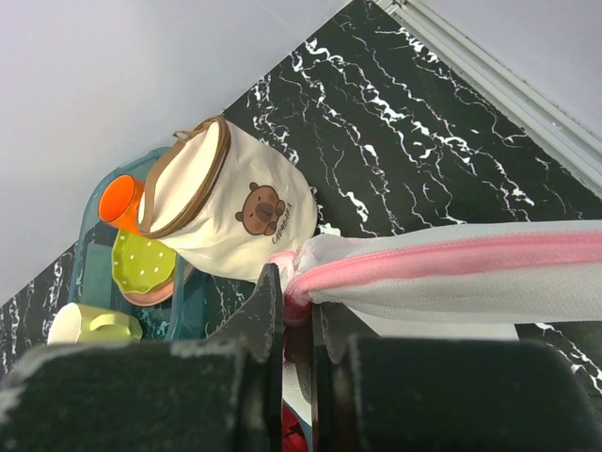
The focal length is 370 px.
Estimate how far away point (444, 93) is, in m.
0.488
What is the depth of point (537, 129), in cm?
41.6
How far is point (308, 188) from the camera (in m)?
0.514
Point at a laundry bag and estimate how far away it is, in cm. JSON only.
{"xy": [224, 200], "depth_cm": 40.6}
